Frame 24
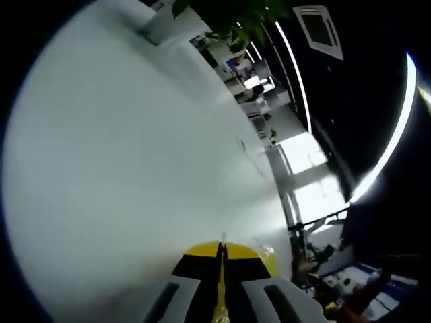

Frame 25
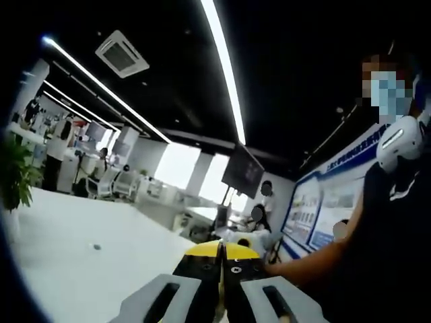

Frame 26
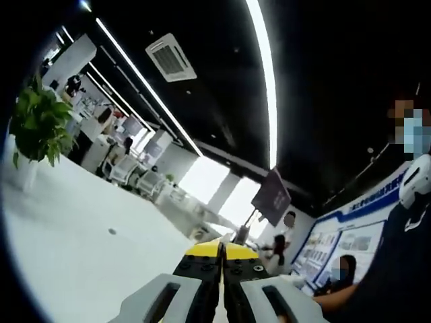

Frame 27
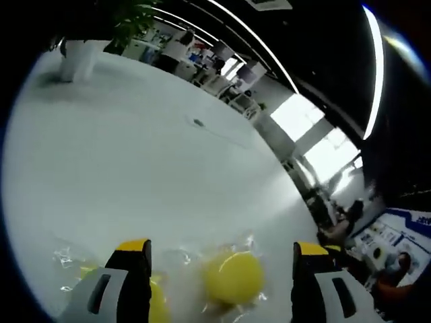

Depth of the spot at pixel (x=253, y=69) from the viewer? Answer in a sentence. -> The distance from the camera to the spot at pixel (x=253, y=69) is 4.6m.
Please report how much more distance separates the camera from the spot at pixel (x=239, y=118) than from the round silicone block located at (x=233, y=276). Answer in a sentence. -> From the camera, the spot at pixel (x=239, y=118) is more distant than the round silicone block located at (x=233, y=276) by 0.8m.
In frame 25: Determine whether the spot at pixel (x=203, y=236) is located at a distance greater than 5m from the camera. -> no
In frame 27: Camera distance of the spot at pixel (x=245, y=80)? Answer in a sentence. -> In camera coordinates, the spot at pixel (x=245, y=80) has a depth of 3.0m.
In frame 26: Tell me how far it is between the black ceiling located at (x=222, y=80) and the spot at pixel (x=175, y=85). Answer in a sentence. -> From the black ceiling located at (x=222, y=80) to the spot at pixel (x=175, y=85) it is 1.3m.
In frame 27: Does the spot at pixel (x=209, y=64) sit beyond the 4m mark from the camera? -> no
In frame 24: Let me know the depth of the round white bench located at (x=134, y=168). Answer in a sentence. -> Measured from the camera, the round white bench located at (x=134, y=168) is 0.1m away.
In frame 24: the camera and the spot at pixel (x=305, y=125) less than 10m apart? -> yes
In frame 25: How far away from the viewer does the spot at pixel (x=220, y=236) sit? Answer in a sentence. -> Measured from the camera, the spot at pixel (x=220, y=236) is 1.1m away.
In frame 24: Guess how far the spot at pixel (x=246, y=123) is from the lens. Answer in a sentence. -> Measured from the camera, the spot at pixel (x=246, y=123) is 0.8m away.
